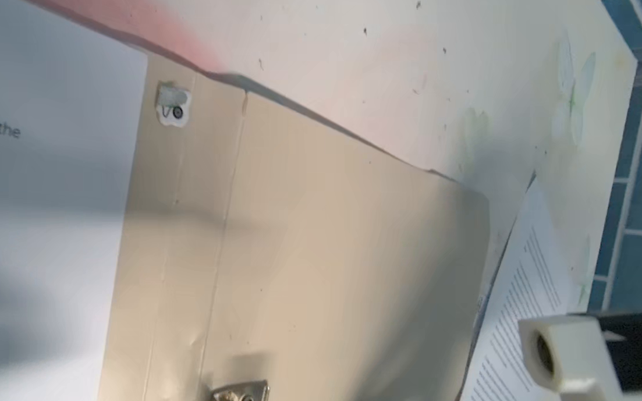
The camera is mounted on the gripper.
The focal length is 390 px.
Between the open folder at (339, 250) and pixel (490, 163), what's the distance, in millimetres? Roughly 177 millimetres in a straight line.
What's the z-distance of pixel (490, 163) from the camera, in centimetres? That's 32.7 centimetres.
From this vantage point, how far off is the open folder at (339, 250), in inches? Estimated at 7.7 inches.
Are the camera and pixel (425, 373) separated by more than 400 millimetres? Nope
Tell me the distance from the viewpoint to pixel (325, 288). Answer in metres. 0.191 metres from the camera.
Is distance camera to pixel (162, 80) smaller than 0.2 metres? Yep
